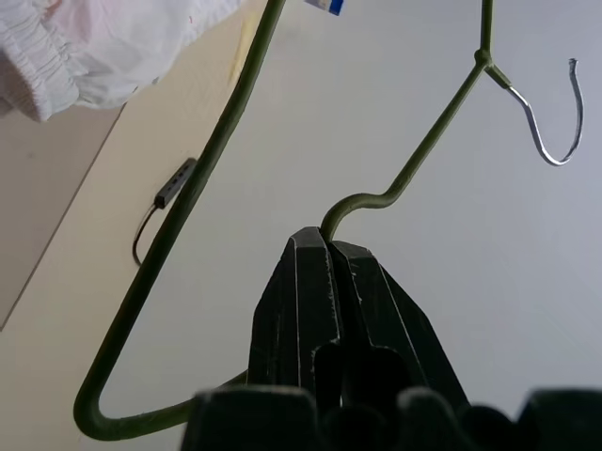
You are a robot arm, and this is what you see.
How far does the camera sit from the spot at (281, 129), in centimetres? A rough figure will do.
about 66cm
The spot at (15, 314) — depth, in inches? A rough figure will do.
about 12in
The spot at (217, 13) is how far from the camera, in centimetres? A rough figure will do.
about 28cm
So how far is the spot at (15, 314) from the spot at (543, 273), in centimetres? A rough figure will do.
about 72cm
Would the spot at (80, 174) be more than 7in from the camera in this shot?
yes
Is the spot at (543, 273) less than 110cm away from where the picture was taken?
yes
